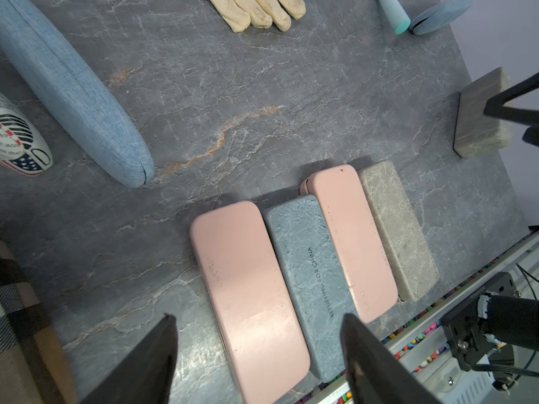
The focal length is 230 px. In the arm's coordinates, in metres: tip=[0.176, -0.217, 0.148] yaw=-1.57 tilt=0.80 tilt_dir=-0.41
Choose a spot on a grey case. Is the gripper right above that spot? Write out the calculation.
Grey case: at (295, 222)
Going straight down, the gripper lands at: (199, 290)
Error right in the image ~ 0.085 m
Error up in the image ~ 0.061 m
Image right, in the arm's axes = (cos(yaw), sin(yaw)) = (cos(-1.57), sin(-1.57)) = (0.001, -1.000)
Image up, in the arm's axes = (-sin(yaw), cos(yaw)) = (1.000, 0.001)
Move = error right * image right + error up * image up = 0.085 * (0.001, -1.000) + 0.061 * (1.000, 0.001) = (0.061, -0.085) m
Target = tip + move = (0.176, -0.217) + (0.061, -0.085) = (0.237, -0.302) m
Distance to move = sqrt(0.061**2 + (-0.085)**2) = 0.105 m
Lined up (within 0.02 m)? 0.105 >= 0.02, so no
